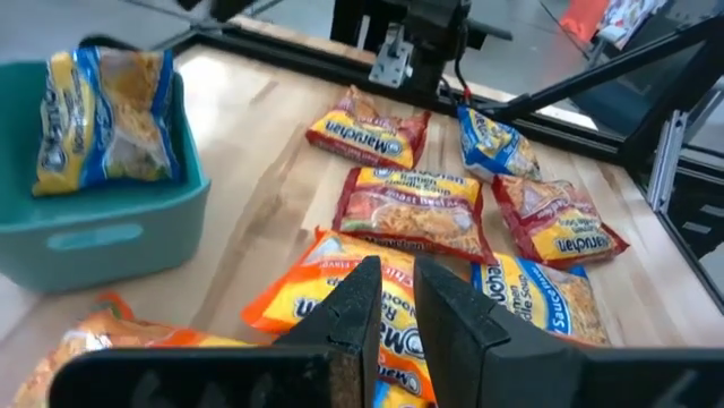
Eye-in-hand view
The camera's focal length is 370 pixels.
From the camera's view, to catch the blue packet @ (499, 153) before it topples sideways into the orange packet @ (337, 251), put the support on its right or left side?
left

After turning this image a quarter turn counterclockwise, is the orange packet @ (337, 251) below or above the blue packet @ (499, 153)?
below

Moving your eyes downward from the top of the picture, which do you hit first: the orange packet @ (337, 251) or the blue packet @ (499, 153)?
the blue packet

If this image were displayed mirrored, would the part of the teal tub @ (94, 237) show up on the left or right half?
right

